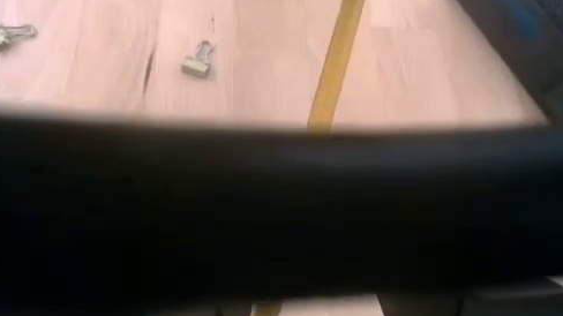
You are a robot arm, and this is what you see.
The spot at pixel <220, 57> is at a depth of 226 mm.
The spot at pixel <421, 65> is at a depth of 250 mm.
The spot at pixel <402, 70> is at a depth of 246 mm.
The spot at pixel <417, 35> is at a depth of 257 mm.
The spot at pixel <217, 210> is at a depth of 53 mm.
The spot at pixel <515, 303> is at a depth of 50 mm.
